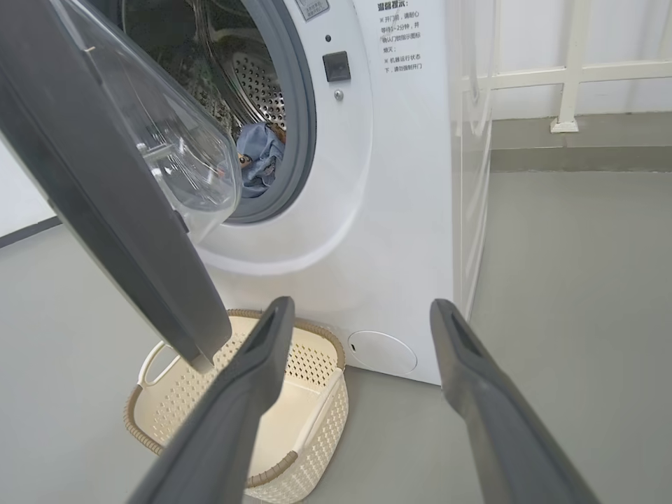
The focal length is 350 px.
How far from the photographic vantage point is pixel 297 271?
446mm

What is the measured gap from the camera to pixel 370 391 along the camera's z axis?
0.519m

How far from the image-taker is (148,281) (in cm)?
16.4

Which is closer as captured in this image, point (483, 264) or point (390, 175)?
point (390, 175)

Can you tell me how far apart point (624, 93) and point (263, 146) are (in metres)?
1.003

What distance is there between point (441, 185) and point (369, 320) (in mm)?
220

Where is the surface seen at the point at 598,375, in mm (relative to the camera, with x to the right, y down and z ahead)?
(362, 171, 448)

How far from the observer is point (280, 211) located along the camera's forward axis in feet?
1.374

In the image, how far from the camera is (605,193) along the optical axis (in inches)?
29.55

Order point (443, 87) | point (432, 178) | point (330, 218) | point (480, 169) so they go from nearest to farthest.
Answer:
point (443, 87)
point (432, 178)
point (330, 218)
point (480, 169)

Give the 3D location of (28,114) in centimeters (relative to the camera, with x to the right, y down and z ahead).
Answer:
(-10.5, -4.7, 11.6)

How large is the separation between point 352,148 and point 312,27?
103 millimetres

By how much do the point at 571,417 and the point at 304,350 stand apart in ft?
1.196

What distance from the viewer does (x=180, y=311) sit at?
0.180m

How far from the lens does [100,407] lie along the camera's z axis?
63.2 centimetres

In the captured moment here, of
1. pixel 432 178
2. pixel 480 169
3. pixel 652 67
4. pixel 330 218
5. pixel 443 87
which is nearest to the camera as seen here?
pixel 443 87

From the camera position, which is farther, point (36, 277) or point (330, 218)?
point (36, 277)

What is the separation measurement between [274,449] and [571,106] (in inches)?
39.99

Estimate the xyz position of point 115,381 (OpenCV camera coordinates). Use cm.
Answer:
(-42.9, 25.4, 67.3)

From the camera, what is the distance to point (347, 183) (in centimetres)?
34.5

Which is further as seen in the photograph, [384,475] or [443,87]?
[384,475]

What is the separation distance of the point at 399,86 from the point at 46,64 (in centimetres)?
21.3

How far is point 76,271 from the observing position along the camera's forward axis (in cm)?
109.8
